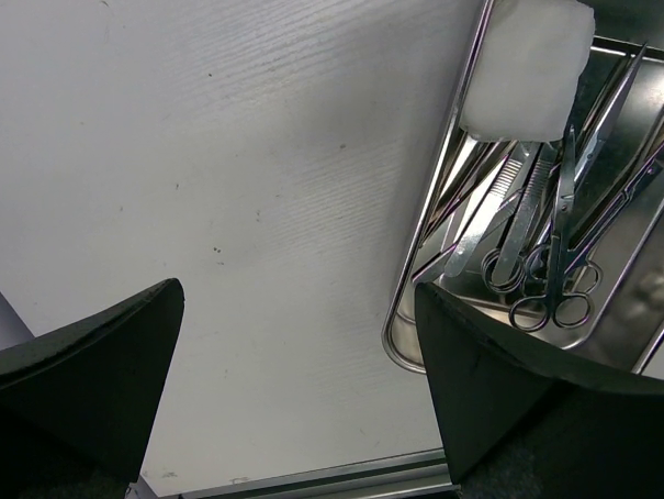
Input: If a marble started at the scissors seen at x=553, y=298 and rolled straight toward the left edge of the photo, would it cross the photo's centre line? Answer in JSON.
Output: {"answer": "yes"}
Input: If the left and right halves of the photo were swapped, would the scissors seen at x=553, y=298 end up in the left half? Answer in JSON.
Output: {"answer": "yes"}
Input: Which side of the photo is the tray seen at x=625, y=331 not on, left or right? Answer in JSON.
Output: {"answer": "left"}
